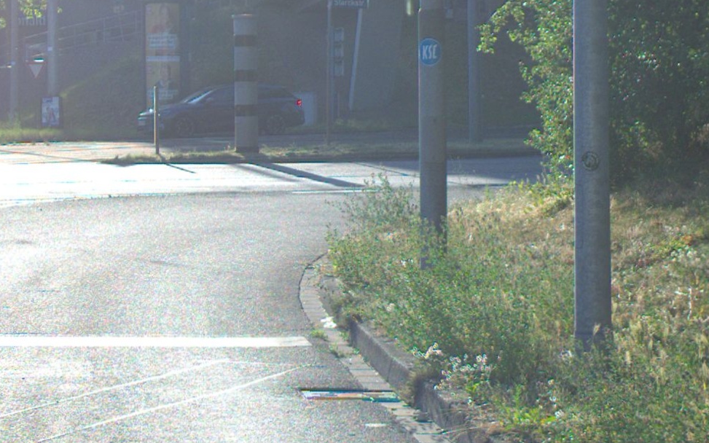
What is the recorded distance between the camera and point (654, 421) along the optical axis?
9.98 m

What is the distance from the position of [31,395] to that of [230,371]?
1511 millimetres

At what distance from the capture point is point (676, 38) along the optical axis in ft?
66.9

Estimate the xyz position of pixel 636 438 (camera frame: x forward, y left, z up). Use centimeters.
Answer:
(967, -108, -83)

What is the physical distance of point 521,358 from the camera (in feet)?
39.1

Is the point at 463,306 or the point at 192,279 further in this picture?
the point at 192,279

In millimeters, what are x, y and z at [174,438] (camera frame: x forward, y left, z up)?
(11087, 798, -961)

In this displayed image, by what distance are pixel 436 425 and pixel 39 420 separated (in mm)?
1833

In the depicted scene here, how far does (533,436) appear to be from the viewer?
10.1 metres

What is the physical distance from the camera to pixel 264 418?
1175 cm

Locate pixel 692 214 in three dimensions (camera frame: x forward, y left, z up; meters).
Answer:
(18.90, -2.53, 0.05)

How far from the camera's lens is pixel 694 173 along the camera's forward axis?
20.9 metres

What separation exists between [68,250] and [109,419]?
1133 cm

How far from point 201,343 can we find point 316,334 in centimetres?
91

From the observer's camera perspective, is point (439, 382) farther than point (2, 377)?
No

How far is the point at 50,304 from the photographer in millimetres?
17263

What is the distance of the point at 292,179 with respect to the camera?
36293mm

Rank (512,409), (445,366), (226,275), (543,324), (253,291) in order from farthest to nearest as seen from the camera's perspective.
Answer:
1. (226,275)
2. (253,291)
3. (445,366)
4. (543,324)
5. (512,409)

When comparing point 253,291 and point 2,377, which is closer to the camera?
point 2,377

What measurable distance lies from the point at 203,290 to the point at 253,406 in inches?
259

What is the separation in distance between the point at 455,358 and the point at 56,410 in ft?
6.32

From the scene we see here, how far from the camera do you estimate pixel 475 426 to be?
11015 millimetres

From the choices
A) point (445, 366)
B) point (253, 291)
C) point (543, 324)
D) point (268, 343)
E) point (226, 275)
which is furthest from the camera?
point (226, 275)
